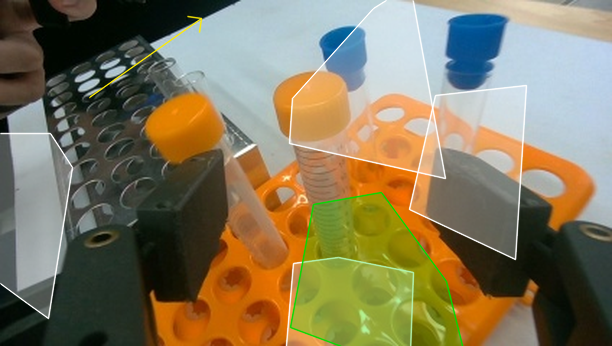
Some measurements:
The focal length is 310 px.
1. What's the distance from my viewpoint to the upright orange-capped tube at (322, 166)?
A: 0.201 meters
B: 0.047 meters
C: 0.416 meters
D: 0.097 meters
D
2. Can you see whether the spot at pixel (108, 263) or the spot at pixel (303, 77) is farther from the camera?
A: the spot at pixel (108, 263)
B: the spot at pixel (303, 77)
B
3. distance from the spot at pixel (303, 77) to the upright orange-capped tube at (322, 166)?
0.027 meters
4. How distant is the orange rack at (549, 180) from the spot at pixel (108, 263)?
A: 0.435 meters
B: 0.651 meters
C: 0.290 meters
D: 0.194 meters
D
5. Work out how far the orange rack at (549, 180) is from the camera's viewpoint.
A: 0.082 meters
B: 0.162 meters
B
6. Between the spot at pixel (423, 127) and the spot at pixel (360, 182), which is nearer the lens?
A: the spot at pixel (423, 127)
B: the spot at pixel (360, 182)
B
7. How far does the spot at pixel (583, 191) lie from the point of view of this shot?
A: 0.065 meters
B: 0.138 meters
B
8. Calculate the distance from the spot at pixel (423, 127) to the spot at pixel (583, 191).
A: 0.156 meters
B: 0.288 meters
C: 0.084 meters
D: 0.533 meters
C
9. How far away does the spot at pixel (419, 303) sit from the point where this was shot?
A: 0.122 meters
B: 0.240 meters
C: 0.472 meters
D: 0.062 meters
A
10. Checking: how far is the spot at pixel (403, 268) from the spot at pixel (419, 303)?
0.015 meters
